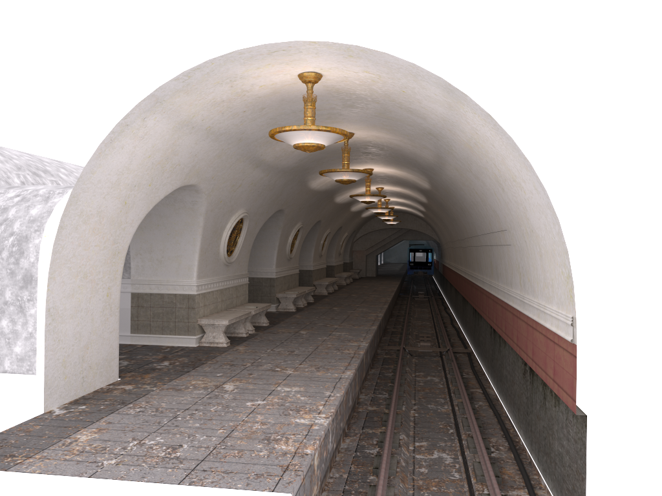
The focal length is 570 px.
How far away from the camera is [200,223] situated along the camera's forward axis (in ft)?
34.0

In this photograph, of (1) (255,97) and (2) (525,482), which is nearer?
(2) (525,482)

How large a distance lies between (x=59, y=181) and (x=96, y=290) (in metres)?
5.80

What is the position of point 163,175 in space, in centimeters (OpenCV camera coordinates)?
(-234, -102, 801)

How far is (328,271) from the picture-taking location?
2849 cm

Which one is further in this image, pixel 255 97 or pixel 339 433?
pixel 255 97

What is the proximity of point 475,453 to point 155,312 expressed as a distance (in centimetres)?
620

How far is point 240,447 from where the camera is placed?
211 inches

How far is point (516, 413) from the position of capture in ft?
30.7

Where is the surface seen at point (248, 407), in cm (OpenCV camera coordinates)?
(-96, 186, 668)

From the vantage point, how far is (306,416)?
20.8 feet

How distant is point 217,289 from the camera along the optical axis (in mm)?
11727

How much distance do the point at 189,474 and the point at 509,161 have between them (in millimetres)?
4500

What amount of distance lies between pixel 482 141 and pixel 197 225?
563 centimetres

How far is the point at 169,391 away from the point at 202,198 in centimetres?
368

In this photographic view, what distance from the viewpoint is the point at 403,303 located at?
1186 inches

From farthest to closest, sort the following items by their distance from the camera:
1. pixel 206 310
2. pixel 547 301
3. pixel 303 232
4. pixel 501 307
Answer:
1. pixel 303 232
2. pixel 206 310
3. pixel 501 307
4. pixel 547 301

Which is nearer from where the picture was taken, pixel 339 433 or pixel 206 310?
pixel 339 433

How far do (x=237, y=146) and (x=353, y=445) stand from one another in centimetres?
497

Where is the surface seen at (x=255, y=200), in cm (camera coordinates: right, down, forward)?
(-165, -104, 1249)

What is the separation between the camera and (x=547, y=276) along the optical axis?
6602mm

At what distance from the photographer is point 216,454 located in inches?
203

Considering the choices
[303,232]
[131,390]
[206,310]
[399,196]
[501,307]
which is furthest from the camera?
[399,196]
